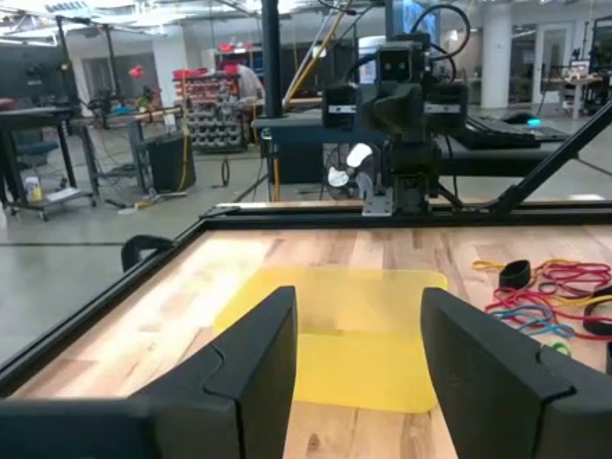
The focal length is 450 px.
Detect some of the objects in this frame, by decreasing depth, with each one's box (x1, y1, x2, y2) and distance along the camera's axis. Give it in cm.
storage bin rack: [174, 72, 246, 153]; 412.9 cm
yellow plastic sheet: [214, 267, 448, 413]; 33.6 cm

